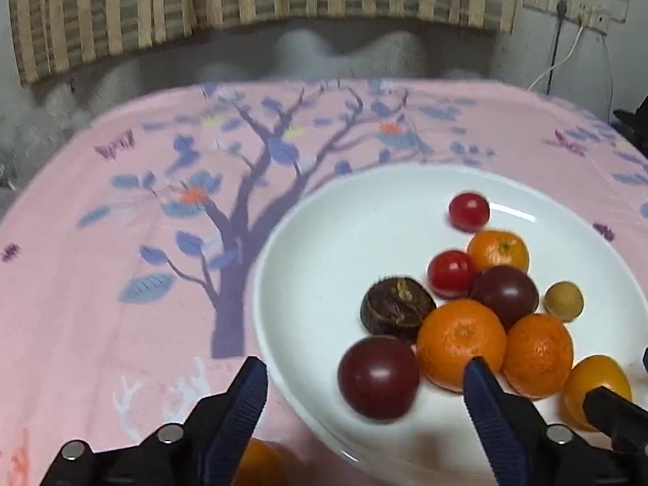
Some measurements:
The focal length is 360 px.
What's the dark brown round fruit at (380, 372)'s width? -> about 3.6 cm
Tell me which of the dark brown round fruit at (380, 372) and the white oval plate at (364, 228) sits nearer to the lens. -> the dark brown round fruit
